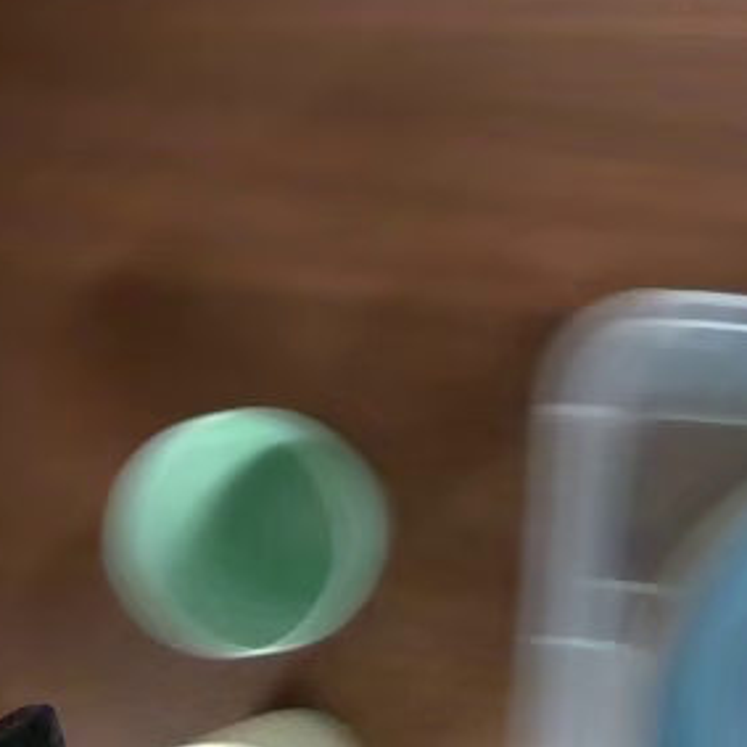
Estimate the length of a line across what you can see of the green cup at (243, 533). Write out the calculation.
Real size ≈ 12.1 cm
Opposite edges: (104, 533), (386, 533)
Apparent size = 386 − 104 = 282 px
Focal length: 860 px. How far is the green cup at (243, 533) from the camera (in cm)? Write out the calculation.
Distance from the camera = focal length × real size / apparent size = 860 × 12.1 / 282 = 36.9 cm
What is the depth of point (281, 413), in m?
0.358
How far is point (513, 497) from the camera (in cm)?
34.8
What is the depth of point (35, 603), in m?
0.362
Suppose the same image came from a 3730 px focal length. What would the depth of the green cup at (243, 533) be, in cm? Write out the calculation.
Distance from the camera = focal length × real size / apparent size = 3730 × 12.1 / 282 = 160.0 cm
